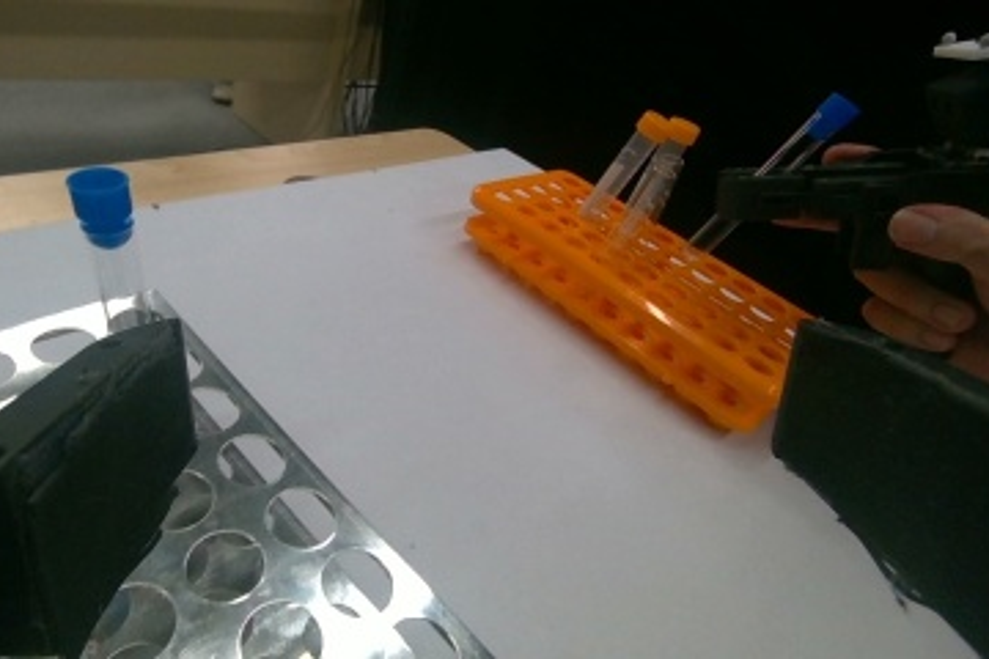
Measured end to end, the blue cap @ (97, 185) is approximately 0.9 inches.
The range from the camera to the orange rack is 14.3 inches.
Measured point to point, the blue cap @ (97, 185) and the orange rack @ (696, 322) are 12.9 inches apart.
